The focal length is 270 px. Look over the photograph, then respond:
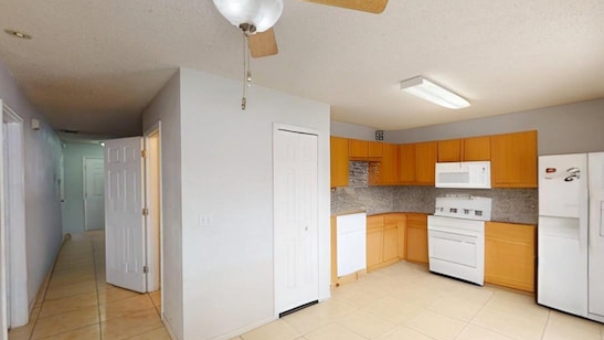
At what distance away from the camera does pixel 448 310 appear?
2909mm

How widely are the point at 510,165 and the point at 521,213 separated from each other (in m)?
0.75

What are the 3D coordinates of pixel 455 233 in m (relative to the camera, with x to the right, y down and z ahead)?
(2.24, 0.93, 3.85)

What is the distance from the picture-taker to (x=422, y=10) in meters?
1.49

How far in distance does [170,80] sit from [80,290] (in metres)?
3.12

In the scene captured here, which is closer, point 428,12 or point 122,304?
point 428,12

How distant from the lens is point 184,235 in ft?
7.41

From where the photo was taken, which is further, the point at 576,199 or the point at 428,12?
the point at 576,199

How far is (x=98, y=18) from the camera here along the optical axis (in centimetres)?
160

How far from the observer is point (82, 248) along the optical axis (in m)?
5.69

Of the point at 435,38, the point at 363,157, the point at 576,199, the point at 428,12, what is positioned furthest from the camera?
the point at 363,157

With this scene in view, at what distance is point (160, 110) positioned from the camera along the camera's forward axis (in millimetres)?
2868

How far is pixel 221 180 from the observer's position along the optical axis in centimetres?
246

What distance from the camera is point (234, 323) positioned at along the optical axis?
2.49 meters

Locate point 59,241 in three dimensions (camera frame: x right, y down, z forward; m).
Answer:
(-4.84, 1.44, 5.55)

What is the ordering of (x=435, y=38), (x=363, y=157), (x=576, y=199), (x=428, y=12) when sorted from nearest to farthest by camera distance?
1. (x=428, y=12)
2. (x=435, y=38)
3. (x=576, y=199)
4. (x=363, y=157)

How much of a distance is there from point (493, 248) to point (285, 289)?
2.85 metres

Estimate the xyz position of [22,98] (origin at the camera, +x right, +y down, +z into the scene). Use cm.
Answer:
(-287, -73, 294)

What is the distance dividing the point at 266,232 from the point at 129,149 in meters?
2.31

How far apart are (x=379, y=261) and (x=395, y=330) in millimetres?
1812

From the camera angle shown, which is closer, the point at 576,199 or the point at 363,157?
the point at 576,199

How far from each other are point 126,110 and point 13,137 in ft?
3.77

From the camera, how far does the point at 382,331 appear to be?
253 centimetres
